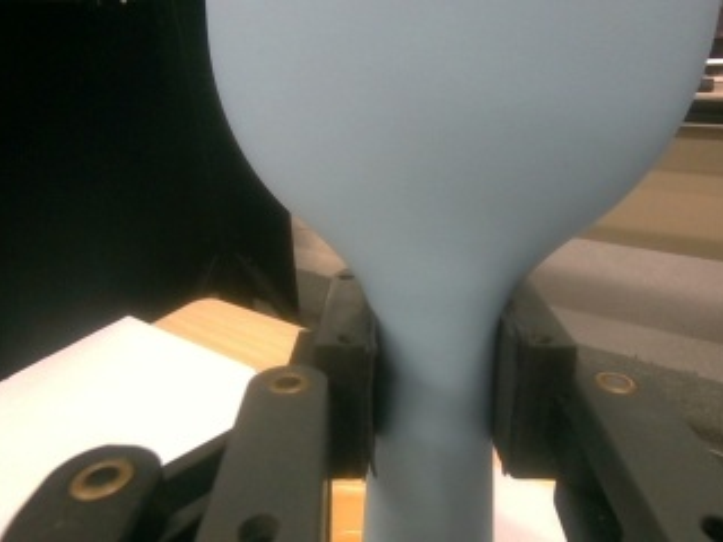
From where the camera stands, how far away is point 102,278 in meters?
1.24

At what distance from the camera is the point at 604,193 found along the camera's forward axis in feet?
0.23

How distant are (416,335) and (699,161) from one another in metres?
1.51

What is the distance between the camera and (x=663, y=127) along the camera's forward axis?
0.215 feet

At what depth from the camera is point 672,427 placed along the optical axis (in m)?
0.06

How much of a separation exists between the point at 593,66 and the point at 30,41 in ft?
4.17

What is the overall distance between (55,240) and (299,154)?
126.4 centimetres

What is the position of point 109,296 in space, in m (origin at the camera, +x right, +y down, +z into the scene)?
(-0.637, 0.066, 1.266)

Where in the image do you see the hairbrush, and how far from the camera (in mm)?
(446, 170), 65 mm

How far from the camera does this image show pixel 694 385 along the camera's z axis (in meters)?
1.40

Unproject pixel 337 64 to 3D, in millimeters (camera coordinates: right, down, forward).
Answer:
(-3, -26, 61)

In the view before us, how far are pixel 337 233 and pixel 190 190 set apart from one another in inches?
55.88

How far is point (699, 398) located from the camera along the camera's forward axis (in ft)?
4.42

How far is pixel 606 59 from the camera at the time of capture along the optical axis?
0.06 m

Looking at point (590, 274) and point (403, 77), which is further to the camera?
point (590, 274)

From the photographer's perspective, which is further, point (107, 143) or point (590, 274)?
point (590, 274)

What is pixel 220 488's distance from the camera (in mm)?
52

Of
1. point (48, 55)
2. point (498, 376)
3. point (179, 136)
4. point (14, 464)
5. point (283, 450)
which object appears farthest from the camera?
point (179, 136)
